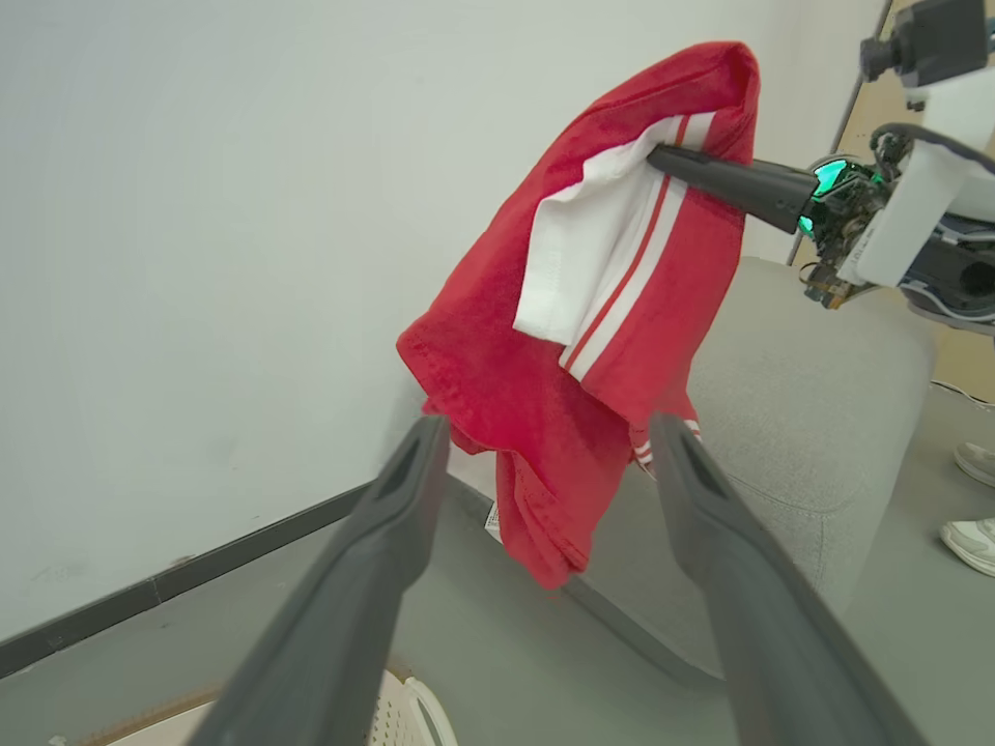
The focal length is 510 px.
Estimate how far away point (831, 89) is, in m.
1.443
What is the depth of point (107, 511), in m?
0.509
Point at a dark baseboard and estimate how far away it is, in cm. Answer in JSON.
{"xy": [84, 623], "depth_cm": 52.8}
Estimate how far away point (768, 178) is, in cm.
22.3
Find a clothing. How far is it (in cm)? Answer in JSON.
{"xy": [572, 281], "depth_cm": 24.1}
